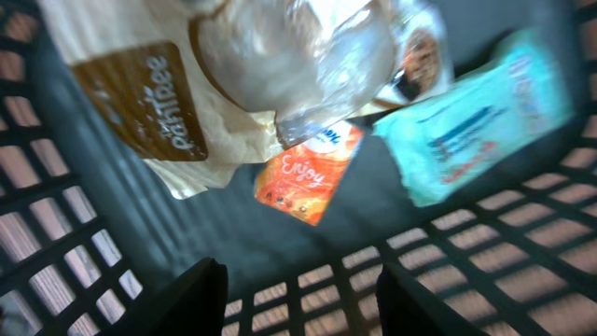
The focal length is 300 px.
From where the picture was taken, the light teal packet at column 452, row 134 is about 7.9 in away.
